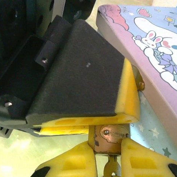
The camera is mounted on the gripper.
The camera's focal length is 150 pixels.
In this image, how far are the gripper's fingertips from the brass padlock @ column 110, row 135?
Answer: 1.4 centimeters
